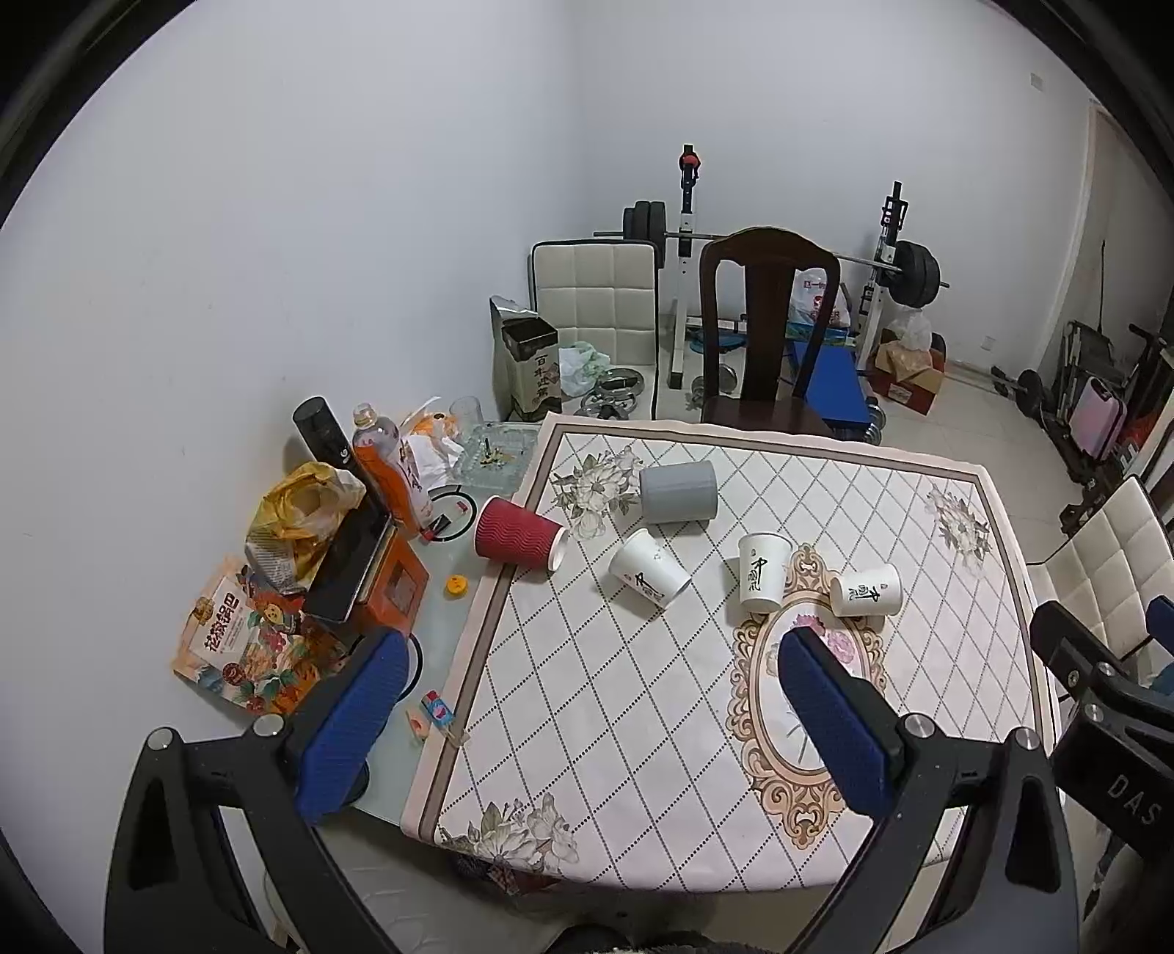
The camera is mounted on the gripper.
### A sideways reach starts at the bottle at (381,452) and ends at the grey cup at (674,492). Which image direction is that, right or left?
Right

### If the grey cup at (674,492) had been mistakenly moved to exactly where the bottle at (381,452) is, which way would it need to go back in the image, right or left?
Right

